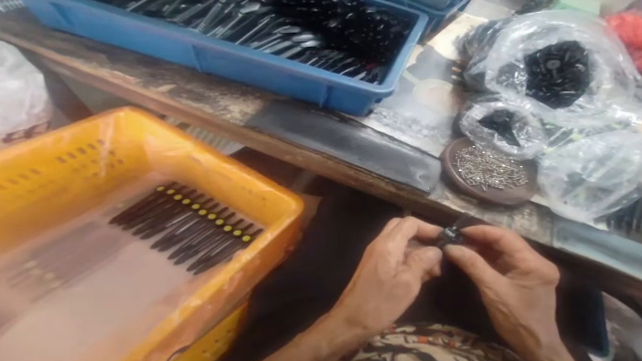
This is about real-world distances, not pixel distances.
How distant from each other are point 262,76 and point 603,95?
0.456 m

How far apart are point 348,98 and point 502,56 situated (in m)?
0.216

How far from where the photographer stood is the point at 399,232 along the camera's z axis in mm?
257

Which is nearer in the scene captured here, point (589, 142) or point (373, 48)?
point (589, 142)

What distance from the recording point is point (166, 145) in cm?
50.9

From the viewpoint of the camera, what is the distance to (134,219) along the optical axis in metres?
0.670

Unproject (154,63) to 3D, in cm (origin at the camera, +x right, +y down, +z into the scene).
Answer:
(-19.4, -18.5, 38.8)

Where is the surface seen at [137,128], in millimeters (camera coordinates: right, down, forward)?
(-278, -111, 537)

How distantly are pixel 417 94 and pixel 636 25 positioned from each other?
769 mm

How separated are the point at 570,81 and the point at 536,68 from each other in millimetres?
56

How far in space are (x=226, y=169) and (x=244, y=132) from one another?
0.457 ft

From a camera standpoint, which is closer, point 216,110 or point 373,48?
point 216,110

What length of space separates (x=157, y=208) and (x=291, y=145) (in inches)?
17.85

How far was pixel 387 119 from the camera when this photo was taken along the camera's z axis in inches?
15.04

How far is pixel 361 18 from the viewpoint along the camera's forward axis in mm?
380

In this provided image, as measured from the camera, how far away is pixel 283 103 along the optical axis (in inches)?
14.93

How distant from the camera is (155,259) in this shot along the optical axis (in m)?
0.625

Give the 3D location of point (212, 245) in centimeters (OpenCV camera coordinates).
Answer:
(-18.5, 14.8, 63.9)

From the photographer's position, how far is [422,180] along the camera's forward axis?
0.321m

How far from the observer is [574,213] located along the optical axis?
31.2 cm
